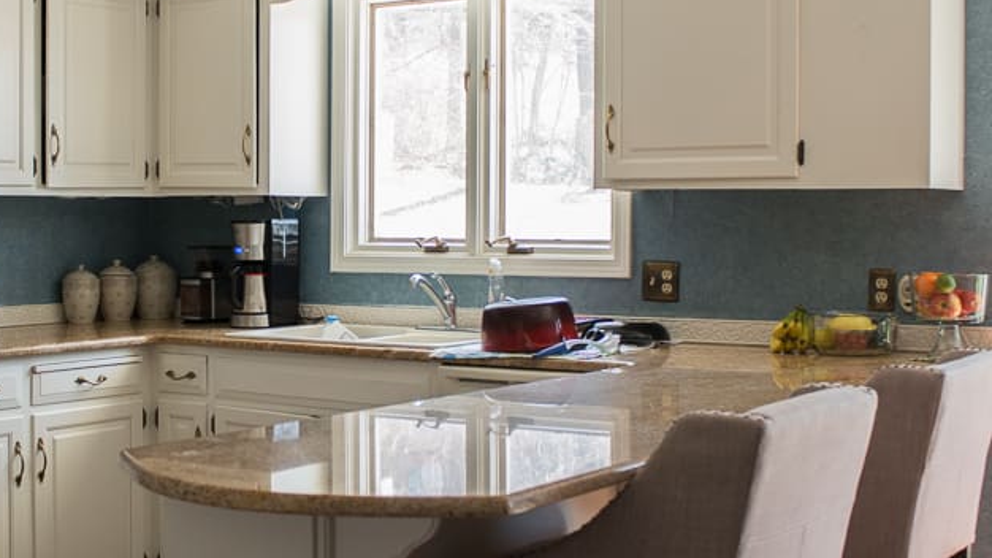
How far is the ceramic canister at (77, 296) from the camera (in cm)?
544.1
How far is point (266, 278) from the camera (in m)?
5.352
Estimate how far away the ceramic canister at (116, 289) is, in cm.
554.3
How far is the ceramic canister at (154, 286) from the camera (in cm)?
566.8
